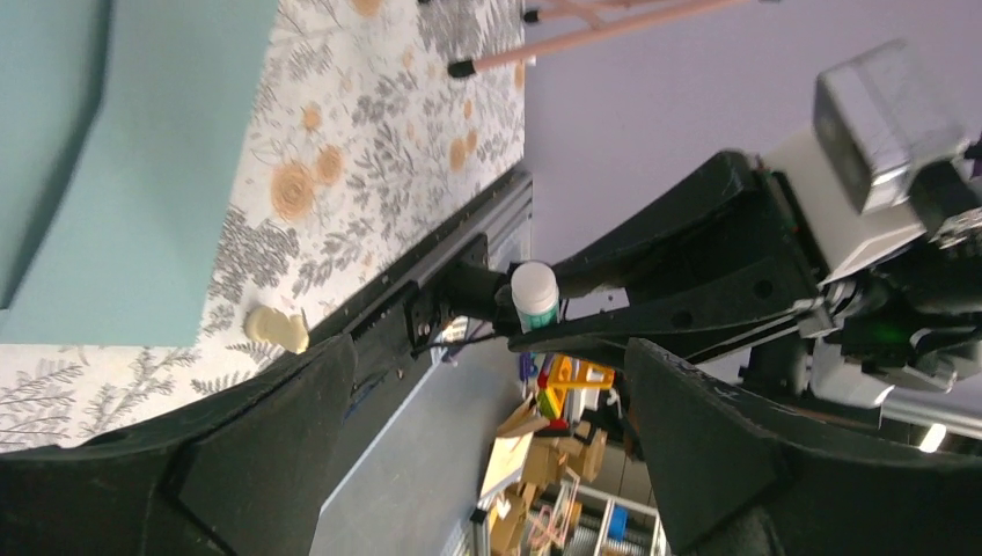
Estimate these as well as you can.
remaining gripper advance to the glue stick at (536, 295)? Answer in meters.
0.043
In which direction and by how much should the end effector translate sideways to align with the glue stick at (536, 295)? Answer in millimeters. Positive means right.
19
